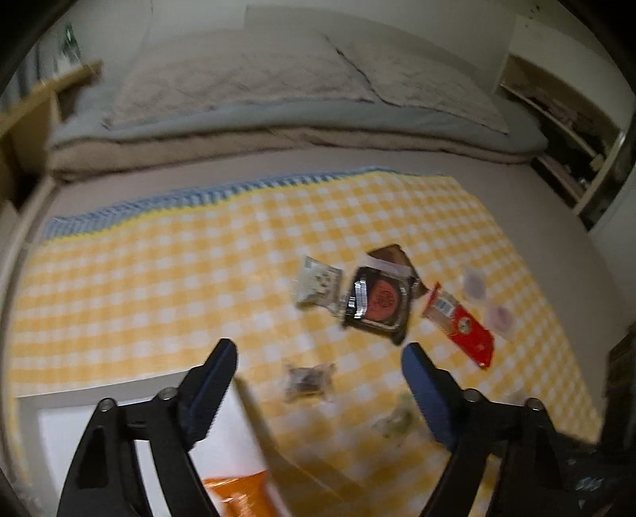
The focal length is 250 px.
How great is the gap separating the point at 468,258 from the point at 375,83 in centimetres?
50.5

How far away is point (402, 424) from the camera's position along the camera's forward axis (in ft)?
0.674

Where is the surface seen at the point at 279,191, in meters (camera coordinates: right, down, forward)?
(-0.057, -0.128, 0.354)

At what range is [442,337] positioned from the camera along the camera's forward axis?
26.3cm

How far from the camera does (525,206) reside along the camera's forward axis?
1.653 feet

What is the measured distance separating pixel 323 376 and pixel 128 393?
0.207m

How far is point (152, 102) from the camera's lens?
1.105 ft

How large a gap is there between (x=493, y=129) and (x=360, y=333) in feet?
2.849

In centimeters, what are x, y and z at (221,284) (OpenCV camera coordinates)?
(-11.0, 0.8, 27.0)

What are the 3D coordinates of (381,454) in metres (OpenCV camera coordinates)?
(0.061, 0.169, 0.187)

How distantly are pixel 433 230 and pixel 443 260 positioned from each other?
0.188ft

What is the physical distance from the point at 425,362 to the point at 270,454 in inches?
7.01

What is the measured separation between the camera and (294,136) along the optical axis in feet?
1.543

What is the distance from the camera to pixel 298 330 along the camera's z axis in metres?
0.252

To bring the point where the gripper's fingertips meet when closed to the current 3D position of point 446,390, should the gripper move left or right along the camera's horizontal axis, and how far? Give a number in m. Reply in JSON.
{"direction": "right", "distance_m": 0.044}

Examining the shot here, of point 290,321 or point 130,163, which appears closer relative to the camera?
point 290,321

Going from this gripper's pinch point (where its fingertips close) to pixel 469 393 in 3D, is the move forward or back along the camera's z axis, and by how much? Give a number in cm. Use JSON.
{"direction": "back", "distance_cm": 6.3}

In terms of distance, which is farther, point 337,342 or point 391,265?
point 391,265

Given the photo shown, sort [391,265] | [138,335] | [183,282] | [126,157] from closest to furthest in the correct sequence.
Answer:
[138,335]
[183,282]
[391,265]
[126,157]

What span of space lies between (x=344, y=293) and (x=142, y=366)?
0.237 metres

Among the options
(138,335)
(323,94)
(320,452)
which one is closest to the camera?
(320,452)

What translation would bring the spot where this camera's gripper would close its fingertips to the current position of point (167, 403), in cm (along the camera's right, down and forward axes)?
(-4.9, 0.7, -6.8)

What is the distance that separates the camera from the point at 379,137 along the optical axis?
520 millimetres

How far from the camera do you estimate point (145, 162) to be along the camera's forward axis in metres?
0.380

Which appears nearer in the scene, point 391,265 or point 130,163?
point 391,265

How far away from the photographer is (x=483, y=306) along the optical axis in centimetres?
29.2

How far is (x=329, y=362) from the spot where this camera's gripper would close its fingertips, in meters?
0.118
